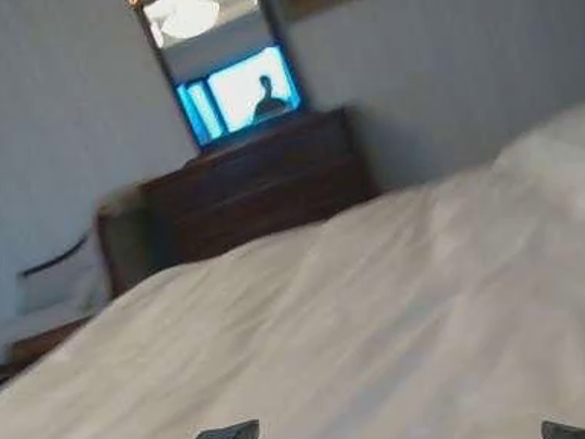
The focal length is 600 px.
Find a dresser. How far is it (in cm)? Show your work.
Position in the image: (297, 173)
Opposite edges: (153, 227), (358, 149)
Apparent span = sqrt((358 - 153)^2 + (227 - 149)^2) = 219 px
Real span ≈ 115.4 cm
Distance = focal length * real span / apparent span = 600 * 115.4 / 219 = 316.2 cm
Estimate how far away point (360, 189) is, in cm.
301.5
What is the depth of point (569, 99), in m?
3.289
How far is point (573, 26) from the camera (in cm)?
317.8
